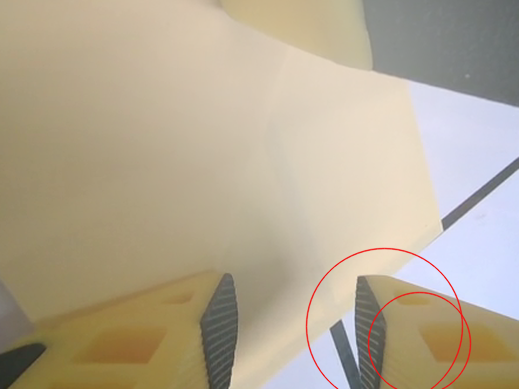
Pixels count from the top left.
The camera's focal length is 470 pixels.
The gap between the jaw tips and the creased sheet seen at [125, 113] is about 4.9 centimetres.
